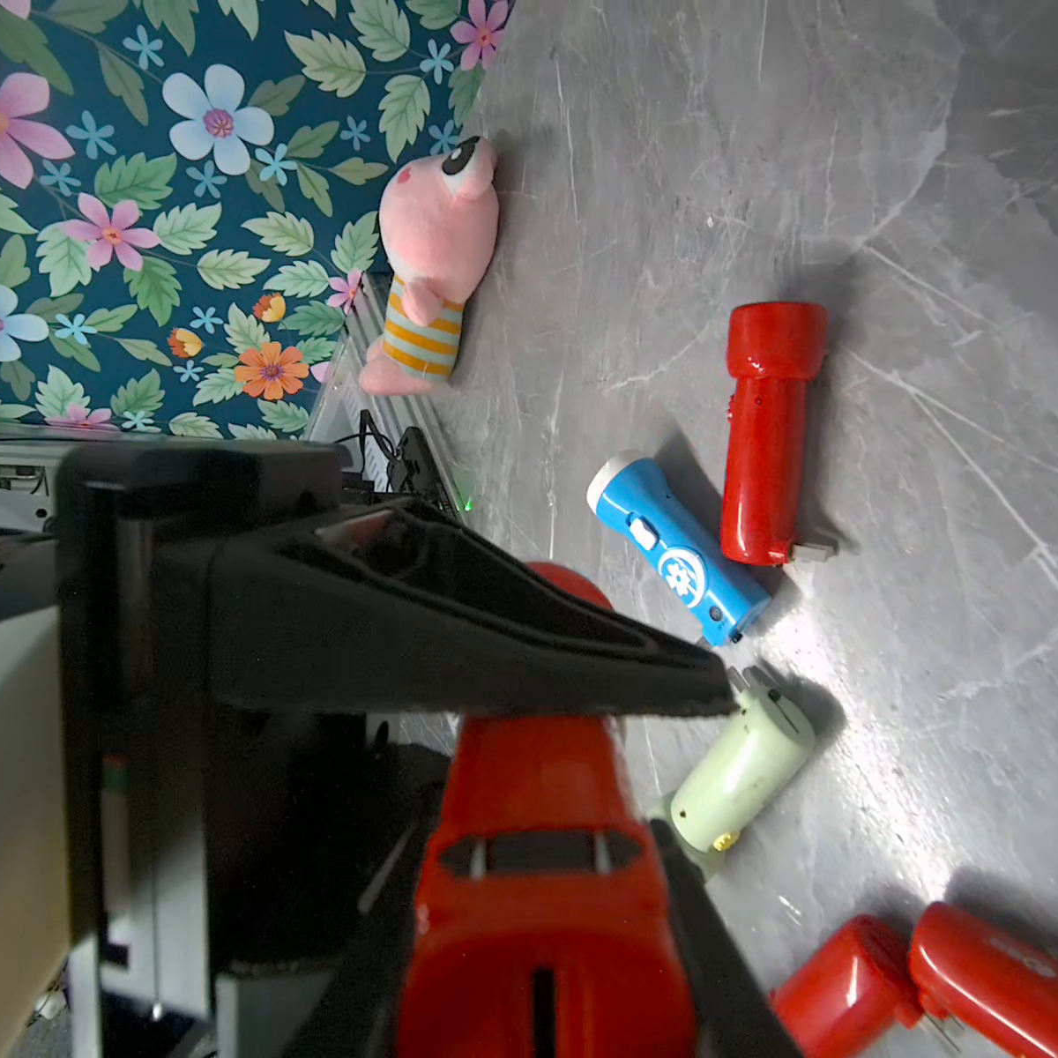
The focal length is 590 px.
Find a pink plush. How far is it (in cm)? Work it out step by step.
Pixel: (441, 200)
Edges: (390, 261), (484, 272)
Span in pixels = √((484 − 390)² + (272 − 261)²) = 95 px
Actual span ≈ 7.9 cm
Distance from the camera = focal length × actual span / span in pixels = 590 × 7.9 / 95 = 49.1 cm
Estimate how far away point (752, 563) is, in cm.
30.2
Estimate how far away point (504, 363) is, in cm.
48.8
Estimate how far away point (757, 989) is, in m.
0.063
